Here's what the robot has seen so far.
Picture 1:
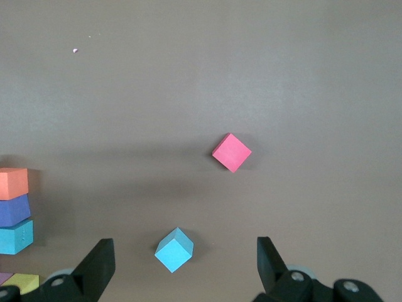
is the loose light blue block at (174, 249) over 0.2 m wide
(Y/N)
N
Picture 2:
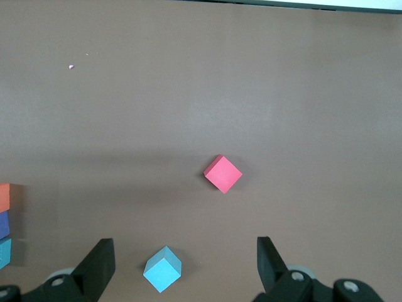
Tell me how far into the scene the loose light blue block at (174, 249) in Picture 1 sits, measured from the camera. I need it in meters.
about 0.536 m
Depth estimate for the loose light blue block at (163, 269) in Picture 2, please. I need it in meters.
about 0.537 m
